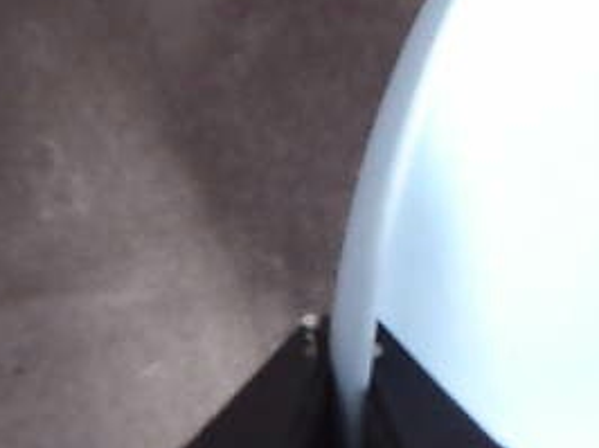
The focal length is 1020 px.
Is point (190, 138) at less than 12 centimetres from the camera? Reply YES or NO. NO
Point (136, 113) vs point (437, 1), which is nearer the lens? Pretty sure it's point (437, 1).
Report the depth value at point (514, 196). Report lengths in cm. 16.2 centimetres, roughly.
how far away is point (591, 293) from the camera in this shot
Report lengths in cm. Estimated at 17.3 centimetres.
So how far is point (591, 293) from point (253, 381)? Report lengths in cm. Roughly 8.2 centimetres.
